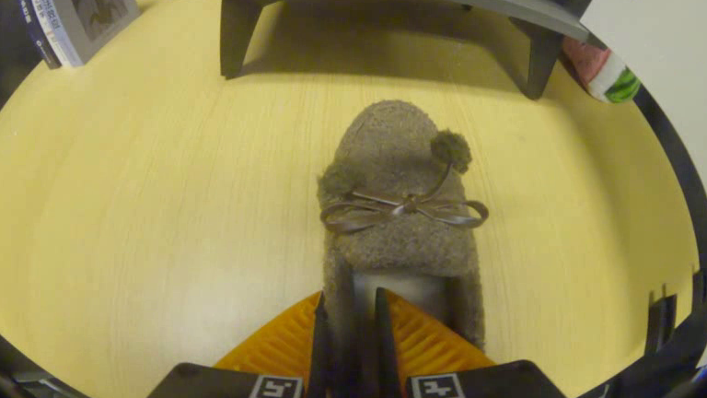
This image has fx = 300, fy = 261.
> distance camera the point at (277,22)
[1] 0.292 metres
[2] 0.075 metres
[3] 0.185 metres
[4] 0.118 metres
[1] 0.292 metres
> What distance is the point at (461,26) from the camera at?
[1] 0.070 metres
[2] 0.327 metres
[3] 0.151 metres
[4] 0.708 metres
[2] 0.327 metres
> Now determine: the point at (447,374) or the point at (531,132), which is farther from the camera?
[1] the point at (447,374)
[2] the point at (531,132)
[2] the point at (531,132)
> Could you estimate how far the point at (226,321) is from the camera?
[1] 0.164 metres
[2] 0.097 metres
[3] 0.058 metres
[1] 0.164 metres
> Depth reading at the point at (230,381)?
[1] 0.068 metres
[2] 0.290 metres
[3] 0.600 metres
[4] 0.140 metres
[1] 0.068 metres
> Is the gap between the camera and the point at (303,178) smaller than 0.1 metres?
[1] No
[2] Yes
[1] No
